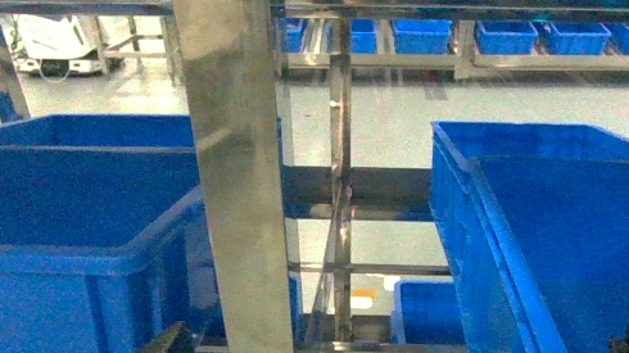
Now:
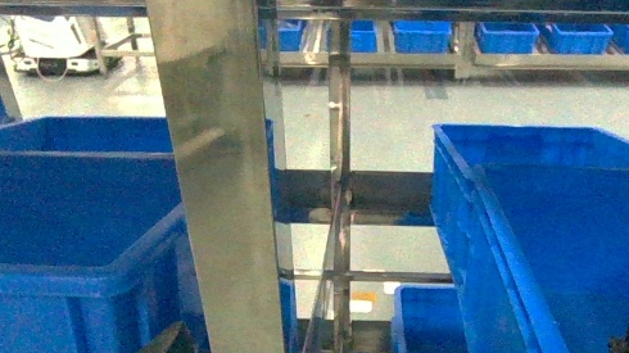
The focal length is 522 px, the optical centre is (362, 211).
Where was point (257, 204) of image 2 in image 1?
[267, 178]
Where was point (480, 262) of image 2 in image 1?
[475, 248]
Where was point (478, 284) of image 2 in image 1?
[473, 269]
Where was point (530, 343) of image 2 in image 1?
[520, 316]
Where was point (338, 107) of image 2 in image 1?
[338, 105]
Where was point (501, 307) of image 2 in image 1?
[494, 287]
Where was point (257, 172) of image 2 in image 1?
[267, 149]
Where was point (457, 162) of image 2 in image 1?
[454, 156]
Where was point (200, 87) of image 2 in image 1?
[218, 71]
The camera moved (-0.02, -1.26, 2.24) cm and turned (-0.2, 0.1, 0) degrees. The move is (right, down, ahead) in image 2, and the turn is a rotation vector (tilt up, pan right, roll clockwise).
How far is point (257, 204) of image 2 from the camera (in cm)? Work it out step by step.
In image 1: (267, 178)
Lens distortion: small
With the camera's turn undone = (267, 178) rotated by (0.2, -0.1, 0) degrees = (266, 176)
Disparity in y = 176 - 204 = -28 px
Pixels from centre = 176 - 211 = -35 px
Depth = (focal length × move down - pixels from centre × move ahead) / disparity = (522 × (-1.26) - (-35) × 2.24) / (-28) = (-657.72 - (-78.4)) / (-28) = -579.32 / (-28) = 20.7 cm
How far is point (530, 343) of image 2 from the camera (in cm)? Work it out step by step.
In image 1: (520, 316)
Lens distortion: small
With the camera's turn undone = (520, 316) rotated by (0.2, -0.1, 0) degrees = (519, 314)
Disparity in y = 314 - 343 = -29 px
Pixels from centre = 314 - 211 = 103 px
Depth = (focal length × move down - pixels from centre × move ahead) / disparity = (522 × (-1.26) - 103 × 2.24) / (-29) = (-657.72 - 230.72) / (-29) = -888.44 / (-29) = 30.6 cm
